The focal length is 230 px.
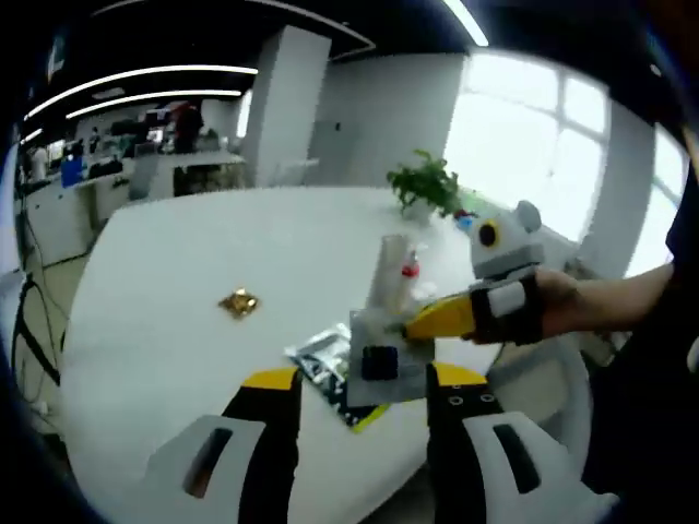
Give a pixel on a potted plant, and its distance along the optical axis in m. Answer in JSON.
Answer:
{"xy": [426, 186], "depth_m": 0.973}

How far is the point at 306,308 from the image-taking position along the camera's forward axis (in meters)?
0.42

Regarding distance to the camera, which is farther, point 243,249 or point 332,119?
point 332,119

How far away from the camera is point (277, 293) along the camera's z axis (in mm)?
434

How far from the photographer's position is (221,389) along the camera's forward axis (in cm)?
23.2

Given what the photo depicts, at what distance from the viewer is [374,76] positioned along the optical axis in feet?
8.25

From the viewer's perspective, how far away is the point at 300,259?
1.852ft

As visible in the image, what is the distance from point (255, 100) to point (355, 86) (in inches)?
57.97

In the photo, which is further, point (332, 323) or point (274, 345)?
point (332, 323)

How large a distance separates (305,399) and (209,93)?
6068 mm

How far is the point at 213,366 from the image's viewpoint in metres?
0.26

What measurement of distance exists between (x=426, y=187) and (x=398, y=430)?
0.95m

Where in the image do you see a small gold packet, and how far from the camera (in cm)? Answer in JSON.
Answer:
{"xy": [237, 302], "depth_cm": 37.9}

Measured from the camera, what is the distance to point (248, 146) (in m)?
2.56

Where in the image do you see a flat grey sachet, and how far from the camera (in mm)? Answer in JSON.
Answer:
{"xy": [378, 366], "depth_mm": 129}

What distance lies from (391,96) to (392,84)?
192 mm

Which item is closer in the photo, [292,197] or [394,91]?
[292,197]

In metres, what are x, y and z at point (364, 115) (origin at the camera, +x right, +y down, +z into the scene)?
(0.128, -2.040, 2.798)

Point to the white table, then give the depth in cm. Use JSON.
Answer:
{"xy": [164, 284], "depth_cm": 35.8}

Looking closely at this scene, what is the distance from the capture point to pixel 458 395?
0.221 feet

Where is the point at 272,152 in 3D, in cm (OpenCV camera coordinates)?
(-104.2, -136.9, 257.6)
